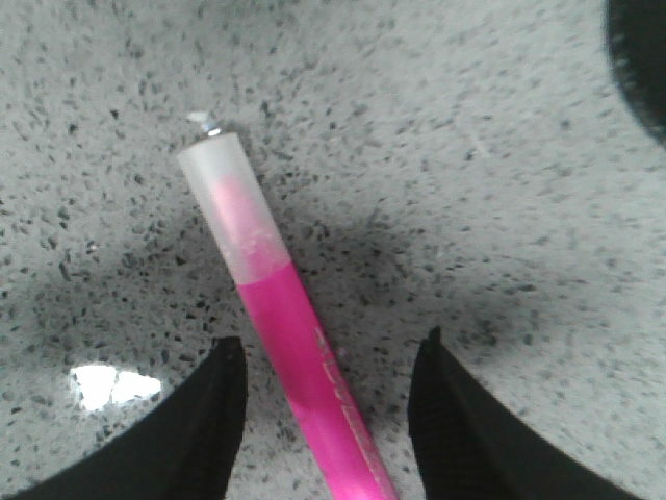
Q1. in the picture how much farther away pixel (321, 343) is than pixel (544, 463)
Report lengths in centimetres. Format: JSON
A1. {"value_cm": 6}

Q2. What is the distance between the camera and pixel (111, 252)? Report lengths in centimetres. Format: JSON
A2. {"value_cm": 13}

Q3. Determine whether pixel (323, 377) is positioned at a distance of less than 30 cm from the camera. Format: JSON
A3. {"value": true}

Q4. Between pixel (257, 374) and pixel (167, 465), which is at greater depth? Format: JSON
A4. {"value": "pixel (257, 374)"}

